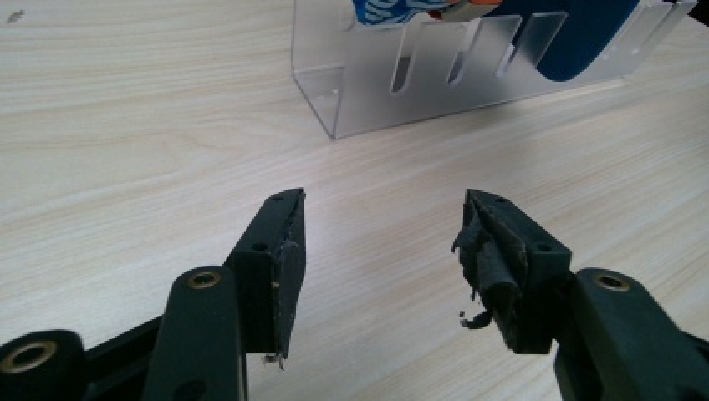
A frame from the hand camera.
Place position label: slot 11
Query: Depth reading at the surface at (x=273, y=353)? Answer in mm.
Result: 79 mm.
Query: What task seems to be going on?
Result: Possibly handling items in a clear holder
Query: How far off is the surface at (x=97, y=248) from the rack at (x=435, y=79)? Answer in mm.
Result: 183 mm.
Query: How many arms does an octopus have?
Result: Eight
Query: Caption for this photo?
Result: Open black gripper near a clear slotted holder
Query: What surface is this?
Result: It is a pale tabletop with a light wood grain.
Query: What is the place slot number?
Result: 11
